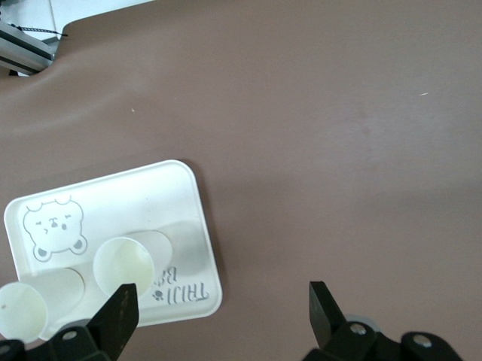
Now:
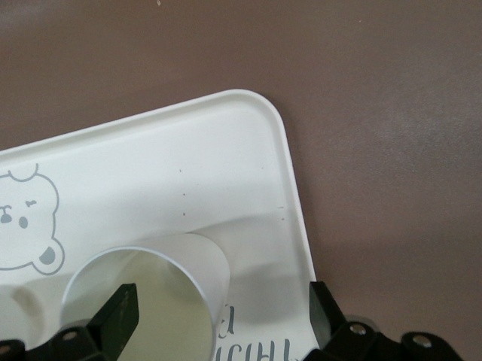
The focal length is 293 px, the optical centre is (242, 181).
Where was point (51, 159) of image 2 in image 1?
[78, 192]
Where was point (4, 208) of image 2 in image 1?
[53, 219]
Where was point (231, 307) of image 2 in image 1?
[174, 267]
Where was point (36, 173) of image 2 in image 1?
[70, 200]
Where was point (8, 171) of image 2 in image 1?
[55, 199]
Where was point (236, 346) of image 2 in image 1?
[177, 287]
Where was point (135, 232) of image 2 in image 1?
[124, 230]
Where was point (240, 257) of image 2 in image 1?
[177, 242]
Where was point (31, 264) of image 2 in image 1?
[69, 249]
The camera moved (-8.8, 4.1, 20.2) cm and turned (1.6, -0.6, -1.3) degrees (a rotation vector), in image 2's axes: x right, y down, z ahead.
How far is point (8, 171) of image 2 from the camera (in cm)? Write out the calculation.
Match in image 1: (55, 199)
Lens distortion: small
Corrected for the turn = (55, 199) rotated by (-1.6, 0.6, 1.3) degrees = (58, 203)
Disparity in x = 58 − 8 = 50 px
Pixels from centre = 58 − 242 = -184 px
Depth = (focal length × move right − pixels from centre × move ahead) / disparity = (293 × (-8.8) − (-184) × 20.2) / 50 = (-2578.4 − (-3716.8)) / 50 = 1138.4 / 50 = 22.8 cm
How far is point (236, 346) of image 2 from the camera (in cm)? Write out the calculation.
Match in image 1: (177, 287)
Lens distortion: small
Corrected for the turn = (177, 287) rotated by (-1.6, 0.6, 1.3) degrees = (177, 295)
Disparity in x = 177 − 236 = -59 px
Pixels from centre = 177 − 242 = -65 px
Depth = (focal length × move right − pixels from centre × move ahead) / disparity = (293 × (-8.8) − (-65) × 20.2) / (-59) = (-2578.4 − (-1313)) / (-59) = -1265.4 / (-59) = 21.4 cm
